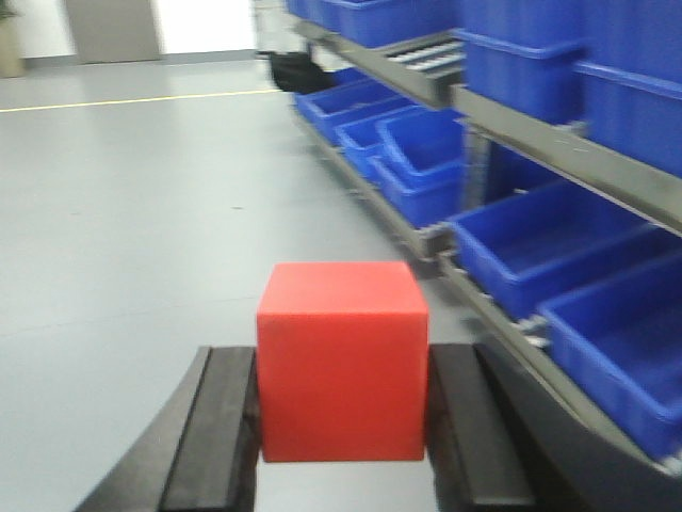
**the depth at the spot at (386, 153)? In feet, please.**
6.6 feet

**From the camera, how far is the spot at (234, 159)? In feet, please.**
9.9 feet

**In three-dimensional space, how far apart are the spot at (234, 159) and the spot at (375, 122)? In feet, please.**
3.2 feet

